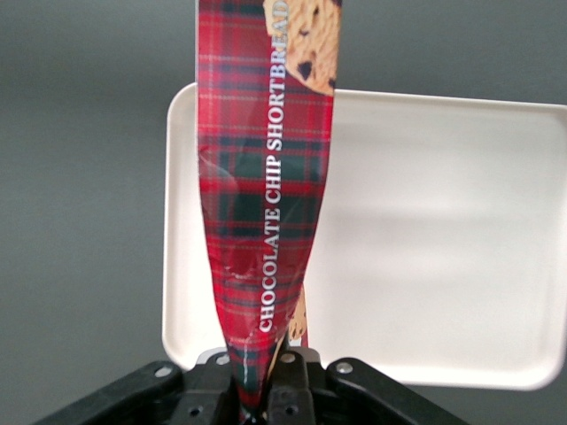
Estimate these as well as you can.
Depth of the spot at pixel column 450, row 201 from the viewer (centimeters)? -> 32.8 centimeters
Estimate the real-world distance between the spot at pixel column 450, row 201 and the spot at pixel column 444, row 228. In centimeters, please. -> 2.7 centimeters
Estimate how far the spot at pixel column 163, row 119 lies from the spot at pixel column 310, row 126 in the physical scene. In centimeters, please. -> 27.5 centimeters
